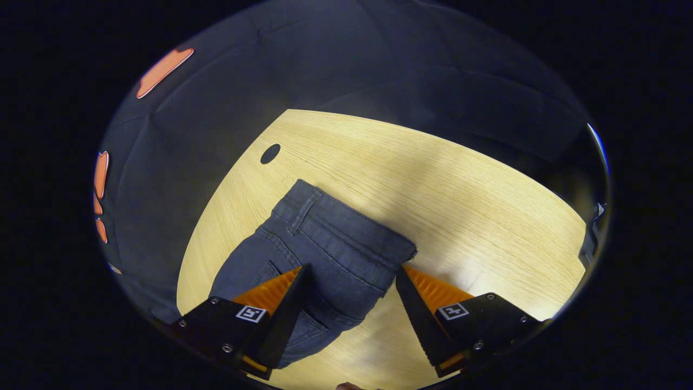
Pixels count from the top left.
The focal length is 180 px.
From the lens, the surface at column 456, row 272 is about 5 inches away.
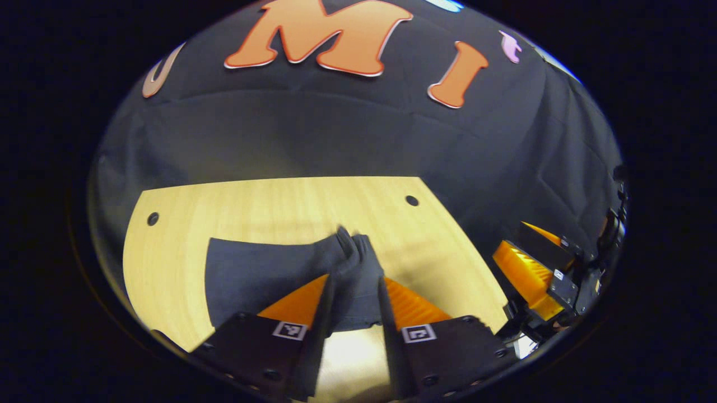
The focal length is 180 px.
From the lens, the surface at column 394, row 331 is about 3 inches away.
